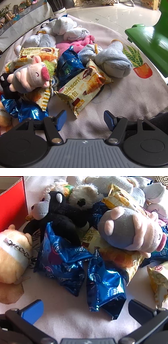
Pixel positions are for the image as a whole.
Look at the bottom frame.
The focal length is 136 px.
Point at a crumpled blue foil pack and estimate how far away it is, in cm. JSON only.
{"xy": [105, 289], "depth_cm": 16.5}
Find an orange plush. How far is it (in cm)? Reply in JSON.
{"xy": [6, 255], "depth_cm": 17.7}
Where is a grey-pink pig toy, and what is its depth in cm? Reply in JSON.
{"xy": [130, 229], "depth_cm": 16.6}
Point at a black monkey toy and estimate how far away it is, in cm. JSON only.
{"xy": [57, 213], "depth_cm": 20.1}
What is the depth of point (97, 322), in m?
0.198
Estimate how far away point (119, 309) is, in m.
0.195
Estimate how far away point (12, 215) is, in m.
0.223
